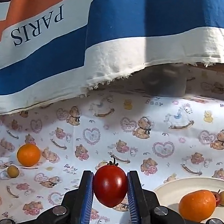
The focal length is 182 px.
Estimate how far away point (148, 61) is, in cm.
23.8
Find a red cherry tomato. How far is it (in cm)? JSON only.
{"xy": [110, 185], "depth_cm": 11.3}
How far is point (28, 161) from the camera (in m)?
0.332
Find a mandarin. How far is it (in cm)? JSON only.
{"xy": [197, 206], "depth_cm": 18.3}
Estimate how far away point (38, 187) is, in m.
0.278
